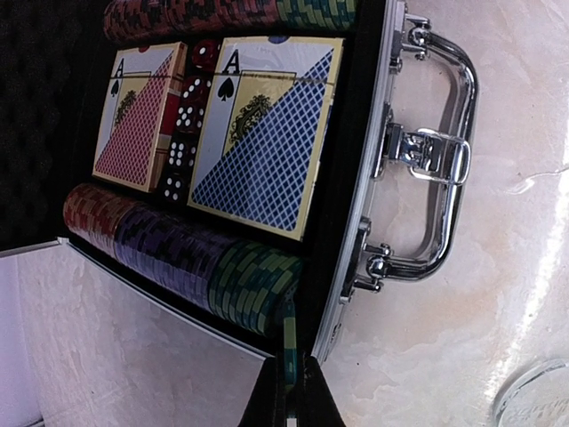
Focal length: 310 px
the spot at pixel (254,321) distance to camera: 0.12 metres
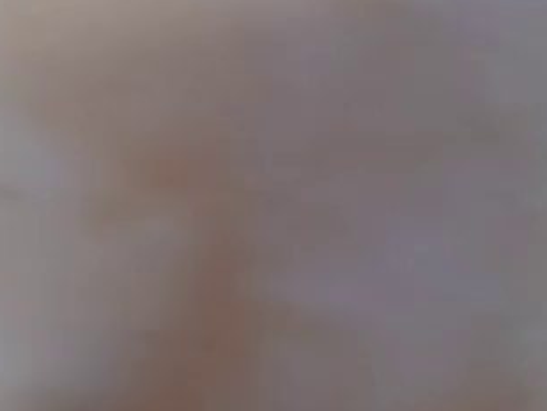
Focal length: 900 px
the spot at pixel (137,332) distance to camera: 0.09 metres
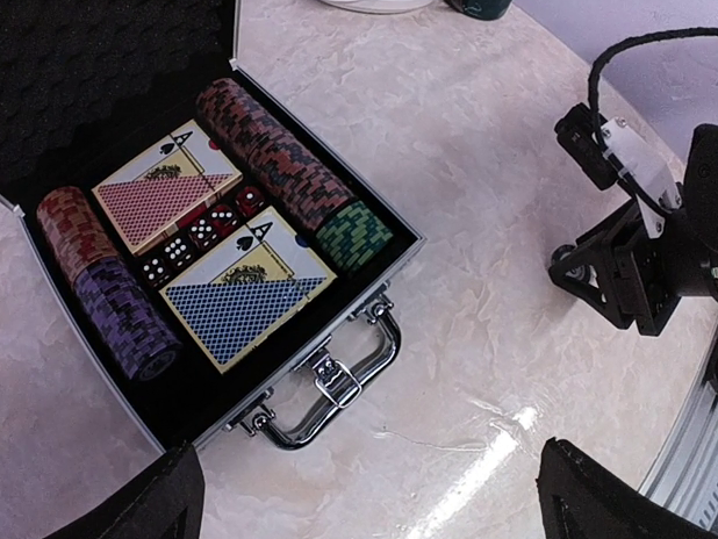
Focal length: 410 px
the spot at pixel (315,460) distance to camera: 0.23 metres
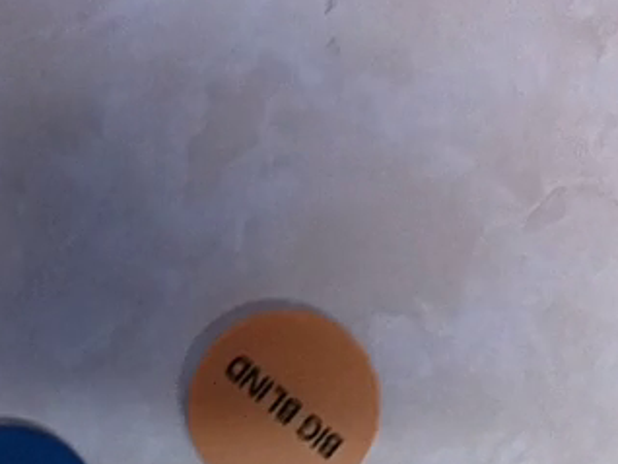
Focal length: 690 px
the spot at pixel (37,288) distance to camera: 0.16 metres
